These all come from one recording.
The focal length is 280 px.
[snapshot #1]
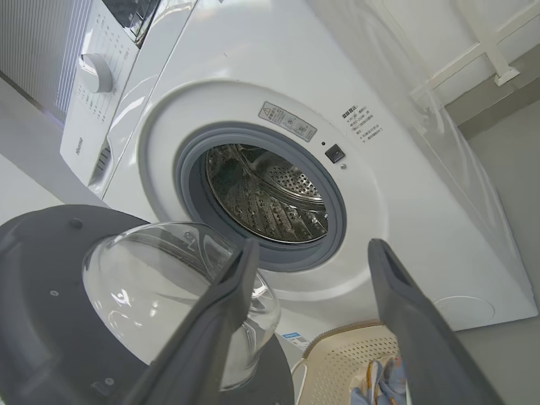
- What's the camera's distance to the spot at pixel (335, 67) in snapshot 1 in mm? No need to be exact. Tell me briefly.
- Close to 295mm.
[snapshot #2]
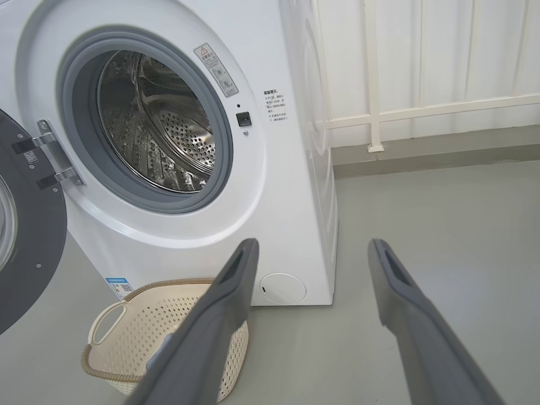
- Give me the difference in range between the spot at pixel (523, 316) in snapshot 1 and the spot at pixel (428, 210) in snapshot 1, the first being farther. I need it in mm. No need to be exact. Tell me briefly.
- About 60mm further away.
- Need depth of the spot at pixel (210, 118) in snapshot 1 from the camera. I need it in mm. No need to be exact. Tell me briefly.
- Maybe 417mm.
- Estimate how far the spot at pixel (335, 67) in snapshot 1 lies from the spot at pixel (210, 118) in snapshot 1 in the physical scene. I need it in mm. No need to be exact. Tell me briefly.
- I get 200mm.
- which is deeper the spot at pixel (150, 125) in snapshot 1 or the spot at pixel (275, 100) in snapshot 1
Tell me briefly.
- Farther: the spot at pixel (150, 125) in snapshot 1
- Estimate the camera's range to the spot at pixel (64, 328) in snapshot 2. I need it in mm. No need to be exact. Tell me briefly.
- 828mm or so.
